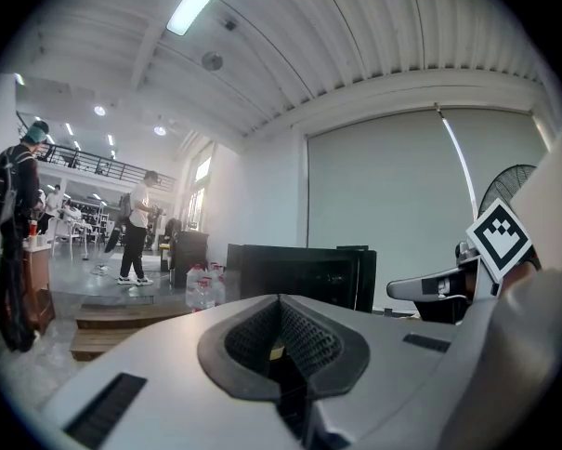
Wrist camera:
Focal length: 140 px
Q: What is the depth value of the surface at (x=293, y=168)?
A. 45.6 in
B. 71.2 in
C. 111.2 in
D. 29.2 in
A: B. 71.2 in
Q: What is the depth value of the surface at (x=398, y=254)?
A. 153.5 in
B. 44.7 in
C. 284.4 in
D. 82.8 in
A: B. 44.7 in
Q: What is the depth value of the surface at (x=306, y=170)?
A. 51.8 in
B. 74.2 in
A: B. 74.2 in
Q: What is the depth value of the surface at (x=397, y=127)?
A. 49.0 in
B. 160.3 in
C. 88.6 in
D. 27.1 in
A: A. 49.0 in
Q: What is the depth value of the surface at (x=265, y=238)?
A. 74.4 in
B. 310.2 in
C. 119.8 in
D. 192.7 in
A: A. 74.4 in
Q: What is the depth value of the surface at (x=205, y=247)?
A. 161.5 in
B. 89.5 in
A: B. 89.5 in
